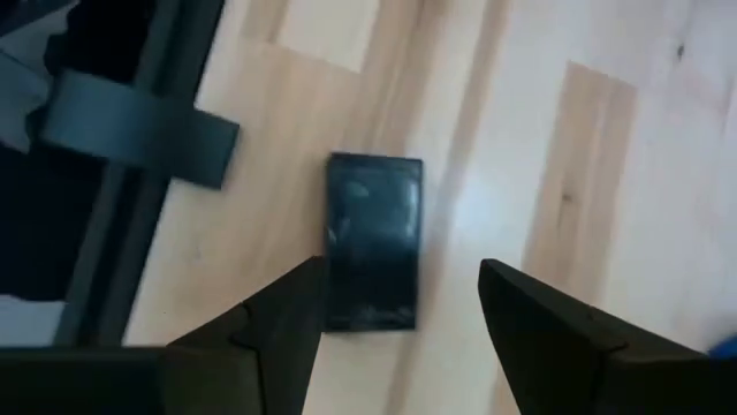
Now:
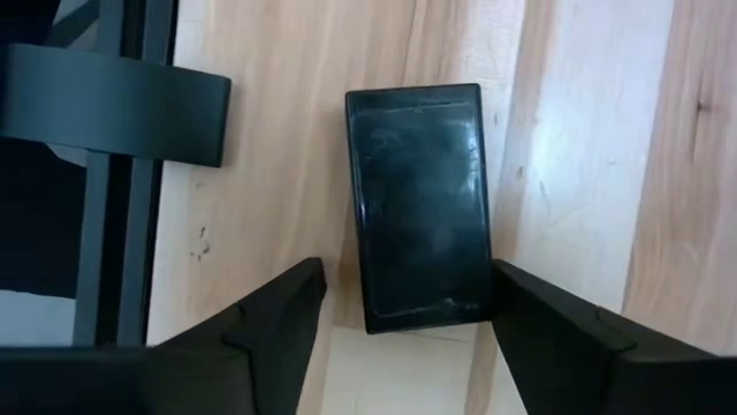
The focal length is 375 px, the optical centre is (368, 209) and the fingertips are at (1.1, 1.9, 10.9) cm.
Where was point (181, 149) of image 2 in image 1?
[193, 172]
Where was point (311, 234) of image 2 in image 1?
[285, 251]
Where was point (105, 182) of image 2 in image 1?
[116, 189]
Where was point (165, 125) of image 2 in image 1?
[184, 152]
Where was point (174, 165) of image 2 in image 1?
[180, 182]
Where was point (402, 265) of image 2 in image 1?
[353, 283]
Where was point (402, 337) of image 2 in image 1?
[344, 339]
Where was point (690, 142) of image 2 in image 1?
[558, 221]
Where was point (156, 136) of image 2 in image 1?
[174, 159]
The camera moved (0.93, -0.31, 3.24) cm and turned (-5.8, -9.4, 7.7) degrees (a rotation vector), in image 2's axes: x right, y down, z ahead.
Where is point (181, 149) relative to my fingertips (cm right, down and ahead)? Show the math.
In image 1: (193, 172)
Lens distortion: small
Corrected for the turn = (193, 172) rotated by (5.8, 9.4, -7.7) degrees = (256, 155)
Disparity in x = 256 - 181 = 75 px
Pixels from centre = 256 - 368 = -112 px
Depth = (focal length × move right - pixels from centre × move ahead) / disparity = (375 × 0.93 - (-112) × 3.24) / 75 = (348.75 - (-362.88)) / 75 = 711.63 / 75 = 9.5 cm
Right of the camera = (x - centre x) × depth / focal length = (181 - 368) × 9.5 / 375 = -4.7 cm
Down from the camera = (y - centre y) × depth / focal length = (149 - 209) × 9.5 / 375 = -1.5 cm
Offset = (right, down, depth) - fingertips = (-4.7, -1.5, 9.5) - (1.1, 1.9, 10.9) = (-5.8, -3.4, -1.4) cm
Between the fingers? no
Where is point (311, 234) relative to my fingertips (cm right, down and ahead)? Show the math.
In image 1: (285, 251)
Lens distortion: small
Corrected for the turn = (285, 251) rotated by (5.8, 9.4, -7.7) degrees = (352, 219)
Disparity in x = 352 - 311 = 41 px
Pixels from centre = 352 - 368 = -16 px
Depth = (focal length × move right - pixels from centre × move ahead) / disparity = (375 × 0.93 - (-16) × 3.24) / 41 = (348.75 - (-51.84)) / 41 = 400.59 / 41 = 9.8 cm
Right of the camera = (x - centre x) × depth / focal length = (311 - 368) × 9.8 / 375 = -1.5 cm
Down from the camera = (y - centre y) × depth / focal length = (234 - 209) × 9.8 / 375 = 0.7 cm
Offset = (right, down, depth) - fingertips = (-1.5, 0.7, 9.8) - (1.1, 1.9, 10.9) = (-2.6, -1.2, -1.1) cm
Between the fingers? maybe
